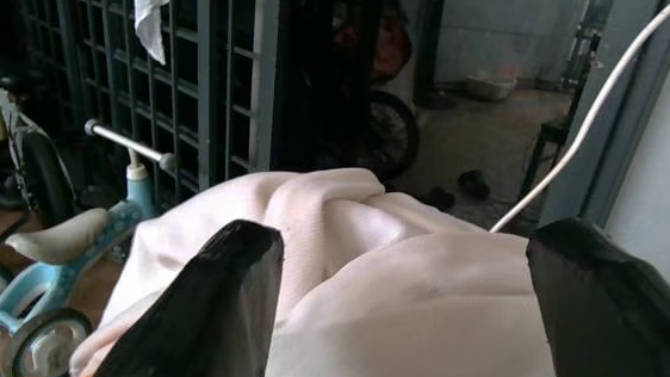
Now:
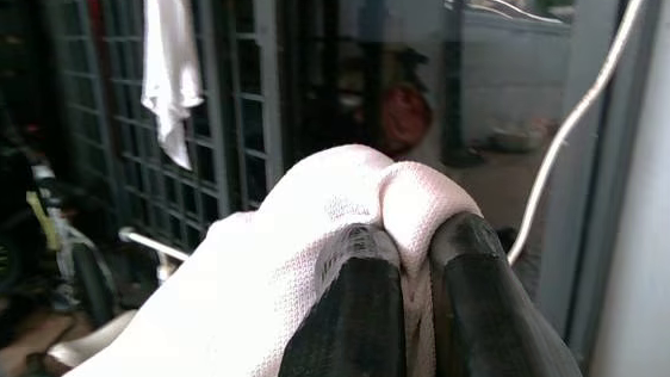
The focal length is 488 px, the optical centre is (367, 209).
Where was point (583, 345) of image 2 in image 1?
hidden
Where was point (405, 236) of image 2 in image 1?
moved
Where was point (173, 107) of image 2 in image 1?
out of view
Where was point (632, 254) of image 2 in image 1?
[640, 188]
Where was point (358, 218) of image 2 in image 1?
moved
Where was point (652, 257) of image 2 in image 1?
[660, 191]
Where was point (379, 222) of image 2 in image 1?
moved
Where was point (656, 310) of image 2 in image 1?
[653, 244]
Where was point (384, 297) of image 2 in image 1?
on the gripper
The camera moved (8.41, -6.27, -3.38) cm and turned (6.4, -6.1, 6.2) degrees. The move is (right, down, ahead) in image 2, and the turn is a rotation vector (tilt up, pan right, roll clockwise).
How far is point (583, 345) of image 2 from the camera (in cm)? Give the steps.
Match in image 1: hidden, so can't triangulate
Estimated depth: about 68.3 cm
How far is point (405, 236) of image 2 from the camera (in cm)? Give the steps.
Match in image 1: it moved, so can't triangulate
Estimated depth: about 8.3 cm
